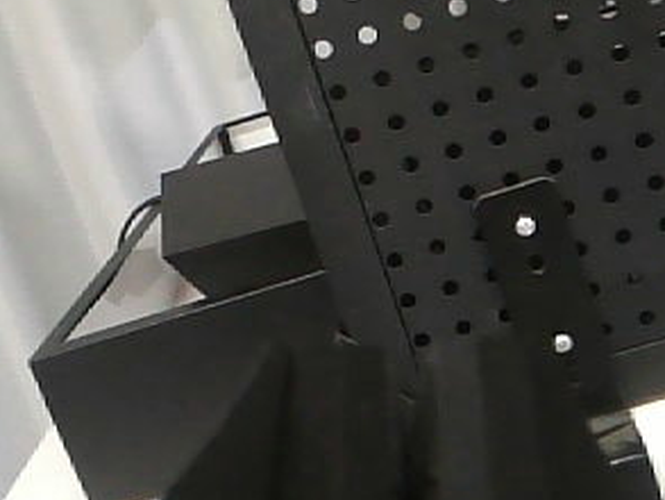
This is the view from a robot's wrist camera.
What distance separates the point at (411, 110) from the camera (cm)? Around 37.8 cm.
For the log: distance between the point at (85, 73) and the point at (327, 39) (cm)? roughly 78.7 cm
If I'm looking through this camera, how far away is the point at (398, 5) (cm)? That's 36.5 cm.
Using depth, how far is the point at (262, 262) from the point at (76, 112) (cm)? ~73.3 cm
